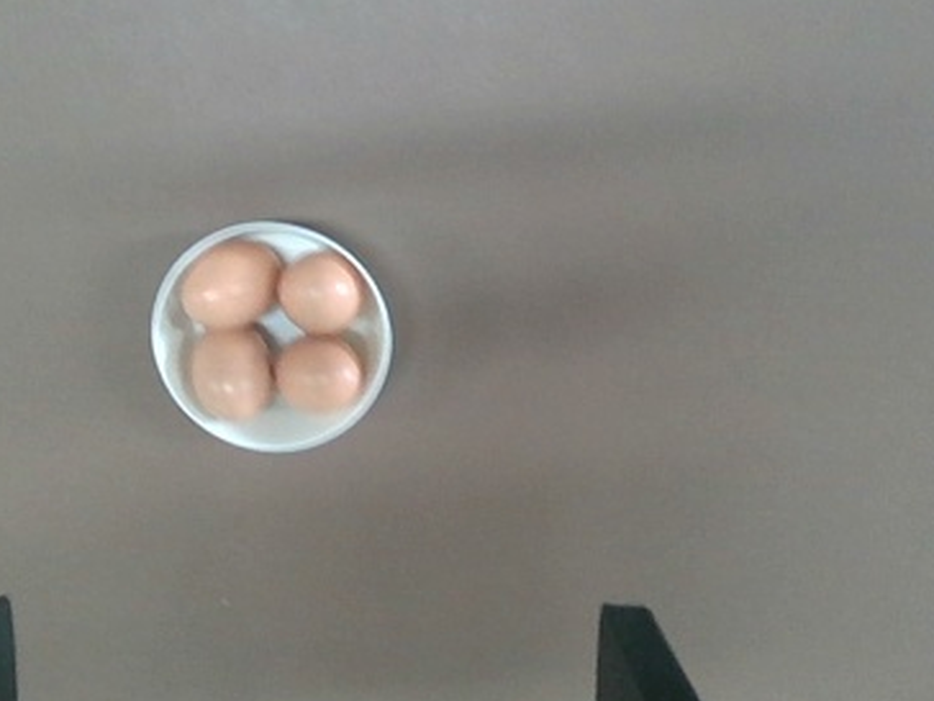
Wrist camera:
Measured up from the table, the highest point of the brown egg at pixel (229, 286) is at 5.0 centimetres.
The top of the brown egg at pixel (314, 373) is 4.8 centimetres above the table.
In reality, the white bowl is 12.0 centimetres wide.
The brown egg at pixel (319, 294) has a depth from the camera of 48.8 centimetres.
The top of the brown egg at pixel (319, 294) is 4.9 centimetres above the table.
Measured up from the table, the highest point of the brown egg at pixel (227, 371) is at 4.8 centimetres.
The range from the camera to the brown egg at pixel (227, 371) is 50.1 centimetres.
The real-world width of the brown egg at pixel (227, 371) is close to 3.9 centimetres.
